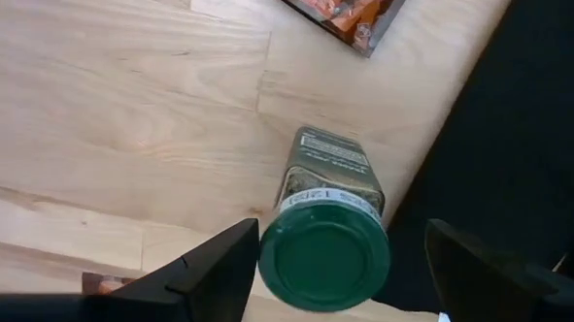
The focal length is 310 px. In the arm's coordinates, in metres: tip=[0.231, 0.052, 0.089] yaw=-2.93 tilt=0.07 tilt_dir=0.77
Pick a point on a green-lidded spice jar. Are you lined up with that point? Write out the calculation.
Green-lidded spice jar: pixel (324, 260)
Going straight down, the gripper lands at: (343, 229)
Gap right in the picture ≈ -0.006 m
Gap up in the picture ≈ -0.007 m
Picture right, in the arm's axes = (cos(yaw), sin(yaw)) = (cos(-2.93), sin(-2.93)) = (-0.978, -0.210)
Picture up, in the arm's axes = (-sin(yaw), cos(yaw)) = (0.210, -0.978)
Move = gap right * picture right + gap up * picture up = -0.006 * (-0.978, -0.210) + (-0.007) * (0.210, -0.978) = (0.004, 0.008) m
Goal = tip + move = (0.231, 0.052) + (0.004, 0.008) = (0.235, 0.060) m
Length of the move = sqrt(0.004^2 + 0.008^2) = 0.009 m
Lined up (within 0.02 m)? 0.009 < 0.02, so yes
